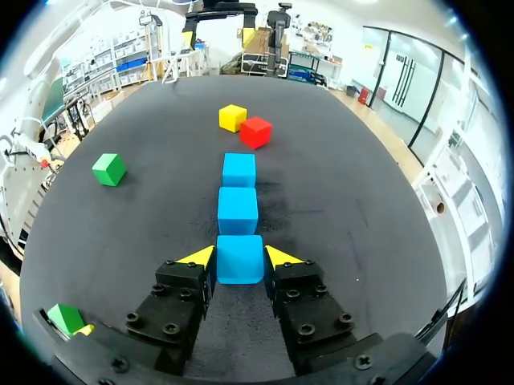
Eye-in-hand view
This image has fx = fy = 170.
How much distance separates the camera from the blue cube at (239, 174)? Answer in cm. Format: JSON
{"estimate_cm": 14.9}
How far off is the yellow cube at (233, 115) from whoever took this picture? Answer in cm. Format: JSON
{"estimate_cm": 22.7}
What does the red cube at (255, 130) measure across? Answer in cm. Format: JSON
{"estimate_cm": 4.1}
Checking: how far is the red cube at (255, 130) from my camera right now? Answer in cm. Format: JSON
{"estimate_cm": 20.4}
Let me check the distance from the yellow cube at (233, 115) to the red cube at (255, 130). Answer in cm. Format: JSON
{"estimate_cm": 4.8}
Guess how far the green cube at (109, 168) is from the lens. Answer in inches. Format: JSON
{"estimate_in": 6.0}
